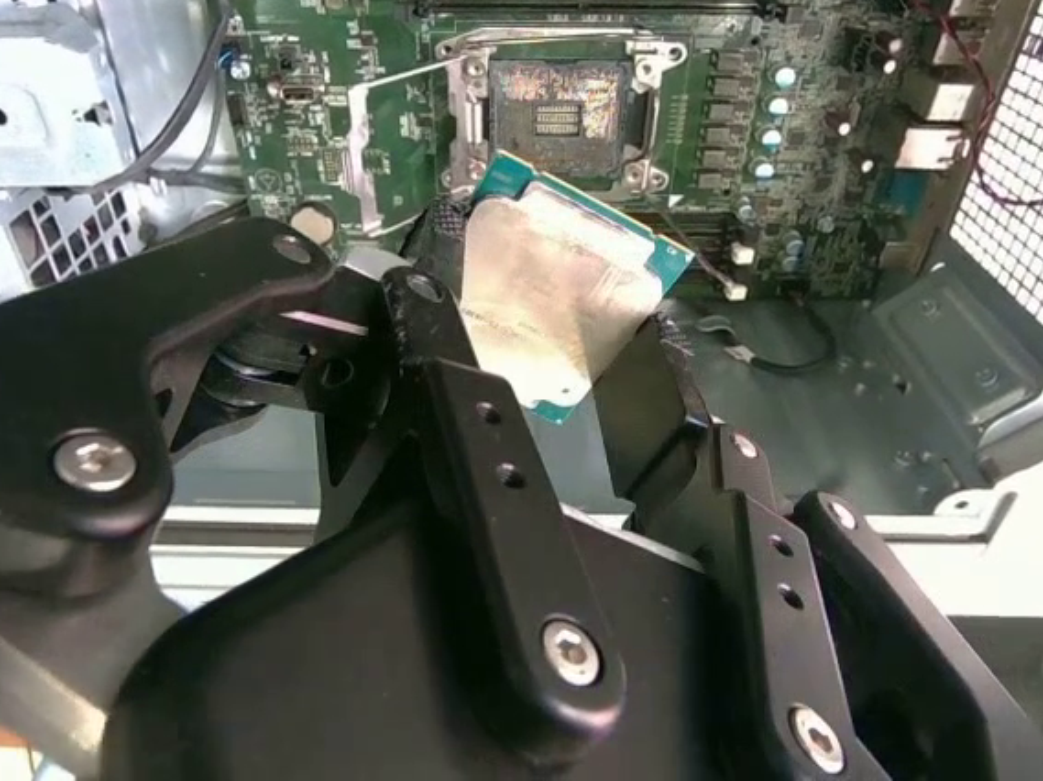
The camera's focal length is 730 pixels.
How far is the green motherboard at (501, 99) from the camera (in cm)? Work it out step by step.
Physical span ≈ 28.9 cm
Edge pixels: (228, 99), (937, 99)
Span in the image = 937 − 228 = 709 px
Distance from the camera = focal length × physical span ÷ span in the image = 730 × 28.9 ÷ 709 = 29.8 cm
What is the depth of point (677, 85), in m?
0.30
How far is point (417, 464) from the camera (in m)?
0.09
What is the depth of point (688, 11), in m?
0.29
